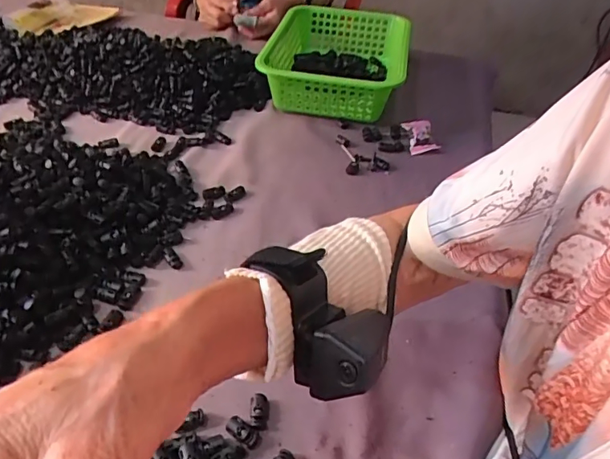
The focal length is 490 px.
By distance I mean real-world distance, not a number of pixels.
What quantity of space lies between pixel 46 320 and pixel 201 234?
7.30 inches

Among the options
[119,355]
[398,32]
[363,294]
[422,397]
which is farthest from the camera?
[398,32]

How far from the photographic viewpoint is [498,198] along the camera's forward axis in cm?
27.6

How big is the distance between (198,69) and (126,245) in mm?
387

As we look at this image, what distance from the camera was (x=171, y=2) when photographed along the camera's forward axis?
1175mm

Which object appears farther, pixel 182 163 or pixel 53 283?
pixel 182 163

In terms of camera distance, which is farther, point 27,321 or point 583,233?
point 27,321

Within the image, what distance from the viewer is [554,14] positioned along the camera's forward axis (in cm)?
154.6

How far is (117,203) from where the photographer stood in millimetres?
538

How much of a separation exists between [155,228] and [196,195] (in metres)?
0.076

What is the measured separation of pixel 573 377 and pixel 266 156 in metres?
0.491

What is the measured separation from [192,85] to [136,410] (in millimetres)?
675

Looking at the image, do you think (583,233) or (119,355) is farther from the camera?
(583,233)

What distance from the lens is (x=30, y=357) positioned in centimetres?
43.2

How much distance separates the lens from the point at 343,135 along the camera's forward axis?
2.390 feet

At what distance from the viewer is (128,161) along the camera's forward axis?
0.615 meters

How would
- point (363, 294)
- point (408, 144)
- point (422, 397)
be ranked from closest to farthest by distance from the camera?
point (363, 294), point (422, 397), point (408, 144)

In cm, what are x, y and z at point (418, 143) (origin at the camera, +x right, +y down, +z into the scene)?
(16.5, -12.5, 71.1)

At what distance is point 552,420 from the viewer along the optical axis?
297 millimetres

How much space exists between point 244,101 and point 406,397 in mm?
523

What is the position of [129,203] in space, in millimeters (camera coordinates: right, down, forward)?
(-197, -29, 547)

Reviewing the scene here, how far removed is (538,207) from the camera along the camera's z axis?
0.867ft

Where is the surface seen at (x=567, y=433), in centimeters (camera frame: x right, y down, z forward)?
(14.7, 11.4, 27.5)
